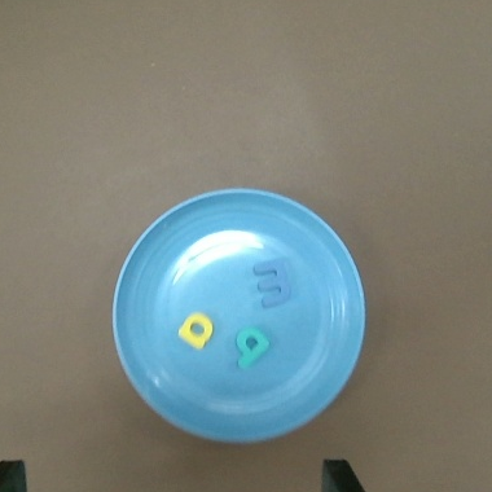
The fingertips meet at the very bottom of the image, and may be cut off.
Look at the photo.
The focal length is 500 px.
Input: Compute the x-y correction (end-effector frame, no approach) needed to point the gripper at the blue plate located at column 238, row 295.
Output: 3.6cm right, 2.9cm up
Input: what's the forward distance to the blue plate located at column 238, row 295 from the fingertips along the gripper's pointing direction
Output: ~25.0cm
